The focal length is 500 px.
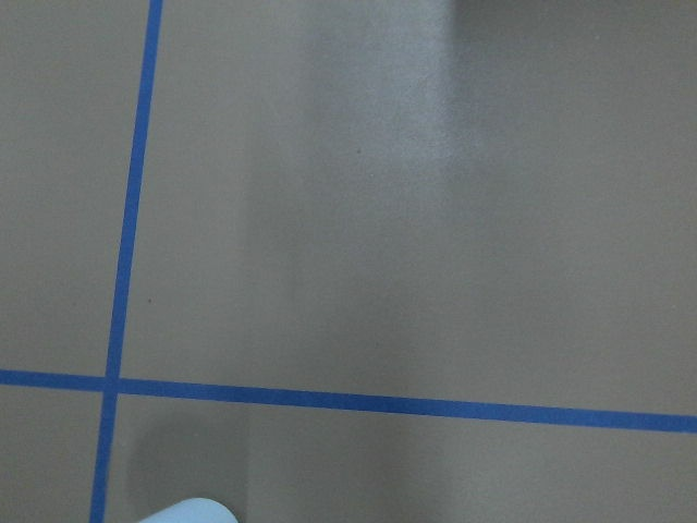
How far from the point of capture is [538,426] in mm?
310

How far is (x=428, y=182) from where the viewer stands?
0.336 m

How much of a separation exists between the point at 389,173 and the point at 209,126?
131mm

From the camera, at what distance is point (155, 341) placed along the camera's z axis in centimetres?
33.9

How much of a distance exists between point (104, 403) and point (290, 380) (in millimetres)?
127

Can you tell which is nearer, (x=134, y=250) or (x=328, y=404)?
(x=328, y=404)

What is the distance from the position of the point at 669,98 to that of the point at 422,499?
0.993ft

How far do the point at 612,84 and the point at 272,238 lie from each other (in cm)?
24.8

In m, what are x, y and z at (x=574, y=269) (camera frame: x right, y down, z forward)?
(0.144, 0.005, 0.320)

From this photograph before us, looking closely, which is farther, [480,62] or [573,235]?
[480,62]

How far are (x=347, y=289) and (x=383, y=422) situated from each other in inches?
3.43

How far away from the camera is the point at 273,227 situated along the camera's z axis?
34.2 cm

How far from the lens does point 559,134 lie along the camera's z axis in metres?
0.333

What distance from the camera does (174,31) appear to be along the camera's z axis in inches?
14.49

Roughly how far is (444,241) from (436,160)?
5.5 centimetres

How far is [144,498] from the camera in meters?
0.326

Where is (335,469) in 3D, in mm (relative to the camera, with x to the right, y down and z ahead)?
(-7, 131, 317)

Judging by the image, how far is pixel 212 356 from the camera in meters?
0.334

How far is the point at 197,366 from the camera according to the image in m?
0.334

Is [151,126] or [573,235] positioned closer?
[573,235]

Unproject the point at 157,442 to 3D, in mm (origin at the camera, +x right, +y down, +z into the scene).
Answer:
(-124, 119, 329)
